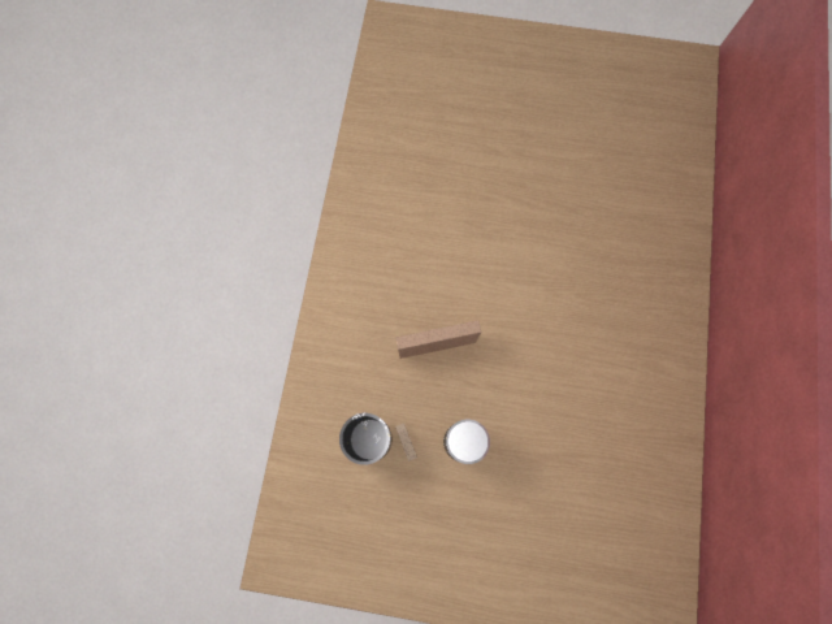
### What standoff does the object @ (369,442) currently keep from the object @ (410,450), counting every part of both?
10 mm

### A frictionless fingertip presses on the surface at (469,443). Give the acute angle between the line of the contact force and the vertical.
0°

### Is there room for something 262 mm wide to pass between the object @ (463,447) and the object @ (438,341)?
no

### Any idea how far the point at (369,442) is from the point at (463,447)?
191 mm

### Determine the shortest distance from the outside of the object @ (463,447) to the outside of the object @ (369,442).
86 mm

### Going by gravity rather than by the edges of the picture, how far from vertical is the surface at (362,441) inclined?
90°

